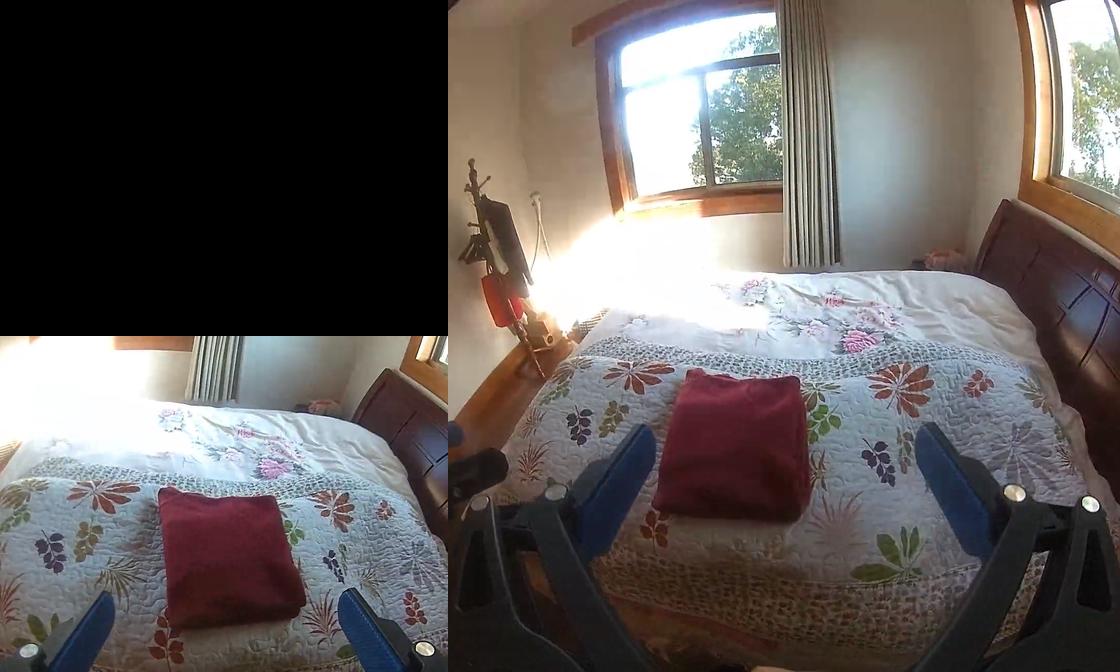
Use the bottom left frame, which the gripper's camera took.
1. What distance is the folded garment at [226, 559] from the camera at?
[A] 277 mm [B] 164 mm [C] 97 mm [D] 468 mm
D
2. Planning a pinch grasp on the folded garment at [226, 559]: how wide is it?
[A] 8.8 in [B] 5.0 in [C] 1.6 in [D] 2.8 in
A
